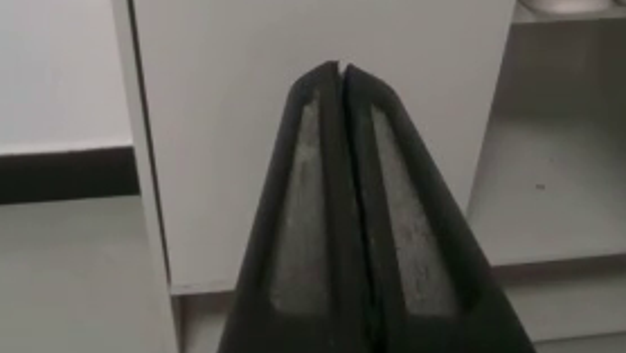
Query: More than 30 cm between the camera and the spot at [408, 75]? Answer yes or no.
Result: Yes
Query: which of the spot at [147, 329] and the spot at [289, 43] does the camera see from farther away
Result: spot at [147, 329]
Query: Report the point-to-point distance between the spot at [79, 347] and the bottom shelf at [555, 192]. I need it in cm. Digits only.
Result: 45.7
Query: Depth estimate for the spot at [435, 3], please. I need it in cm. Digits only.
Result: 42.2
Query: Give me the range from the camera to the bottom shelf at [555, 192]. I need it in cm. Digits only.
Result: 67.7
